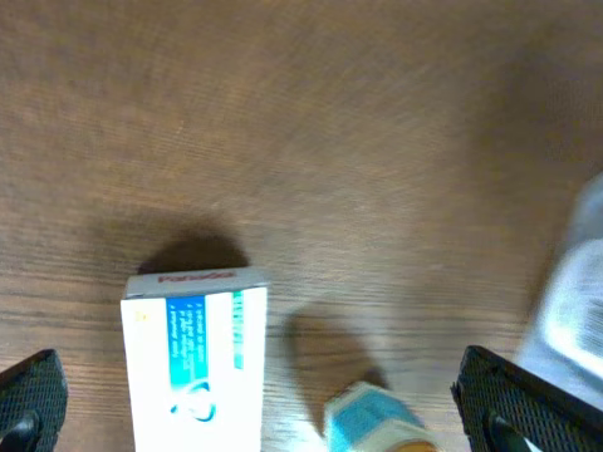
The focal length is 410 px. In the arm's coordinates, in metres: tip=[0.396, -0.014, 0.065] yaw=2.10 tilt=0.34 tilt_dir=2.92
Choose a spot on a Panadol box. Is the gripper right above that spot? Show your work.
Panadol box: pixel (192, 312)
Where the gripper would land: (228, 288)
Error right in the image ≈ -0.013 m
Error up in the image ≈ -0.006 m
Image right, in the arm's axes = (cos(yaw), sin(yaw)) = (cos(2.10), sin(2.10)) = (-0.505, 0.863)
Image up, in the arm's axes = (-sin(yaw), cos(yaw)) = (-0.863, -0.505)
Move = error right × image right + error up × image up = -0.013 × (-0.505, 0.863) + (-0.006) × (-0.863, -0.505) = (0.012, -0.008) m
New position = tip + move = (0.396, -0.014) + (0.012, -0.008) = (0.408, -0.022) m
Distance to move = √(0.012² + (-0.008)²) = 0.014 m
Lined up (within 0.02 m)? 0.014 < 0.02, so yes
